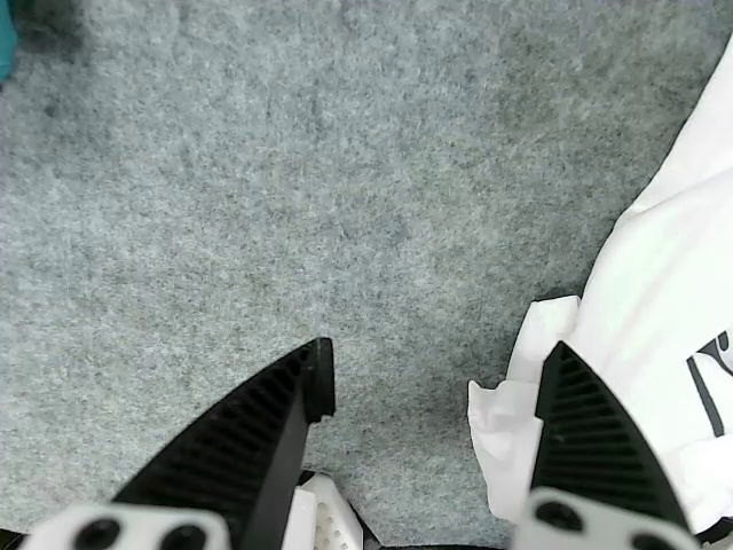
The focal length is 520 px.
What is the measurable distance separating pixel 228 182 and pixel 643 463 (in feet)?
0.519

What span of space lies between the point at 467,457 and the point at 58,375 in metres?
0.200

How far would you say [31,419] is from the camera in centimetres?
25.5

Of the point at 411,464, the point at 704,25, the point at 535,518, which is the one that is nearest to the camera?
the point at 535,518

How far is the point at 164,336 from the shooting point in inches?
9.04

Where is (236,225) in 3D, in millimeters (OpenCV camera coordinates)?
(-45, -17, 204)

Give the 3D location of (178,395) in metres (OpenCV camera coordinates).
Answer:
(-0.082, 0.060, 0.246)

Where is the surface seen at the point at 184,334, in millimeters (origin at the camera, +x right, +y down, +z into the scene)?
(-73, 29, 229)

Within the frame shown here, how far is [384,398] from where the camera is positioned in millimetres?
245

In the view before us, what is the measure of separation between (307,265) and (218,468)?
0.129 metres

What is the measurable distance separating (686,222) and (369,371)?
13.8 centimetres

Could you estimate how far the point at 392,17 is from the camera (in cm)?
16.8

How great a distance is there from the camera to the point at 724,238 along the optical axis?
182 mm

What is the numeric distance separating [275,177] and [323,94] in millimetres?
35

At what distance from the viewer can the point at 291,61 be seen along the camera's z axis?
0.574 feet

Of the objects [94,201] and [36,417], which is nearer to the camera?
[94,201]

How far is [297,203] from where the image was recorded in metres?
0.199

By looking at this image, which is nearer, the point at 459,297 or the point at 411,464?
the point at 459,297

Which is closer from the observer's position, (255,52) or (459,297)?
(255,52)

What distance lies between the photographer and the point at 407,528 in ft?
0.958

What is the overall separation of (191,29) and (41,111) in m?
0.063

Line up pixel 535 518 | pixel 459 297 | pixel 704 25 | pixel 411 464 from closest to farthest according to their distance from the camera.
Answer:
1. pixel 535 518
2. pixel 704 25
3. pixel 459 297
4. pixel 411 464

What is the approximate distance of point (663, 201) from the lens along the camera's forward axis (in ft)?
0.629
